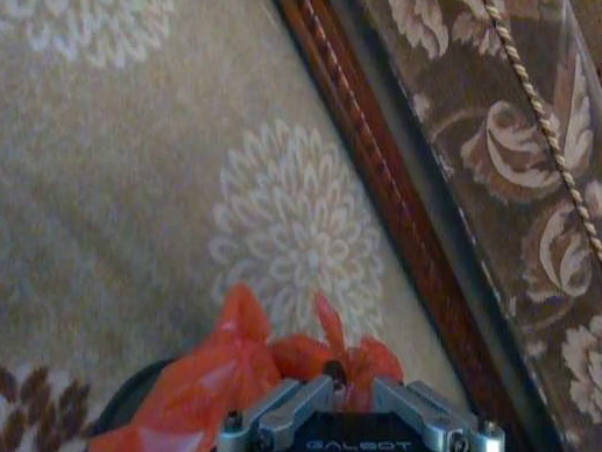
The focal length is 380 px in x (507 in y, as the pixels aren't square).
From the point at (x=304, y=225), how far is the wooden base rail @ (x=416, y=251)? 25 cm
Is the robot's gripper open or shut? Open
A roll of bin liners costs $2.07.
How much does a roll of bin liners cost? It costs $2.07.
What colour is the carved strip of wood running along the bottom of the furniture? It is reddish brown.
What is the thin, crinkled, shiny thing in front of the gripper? It is a plastic bag.
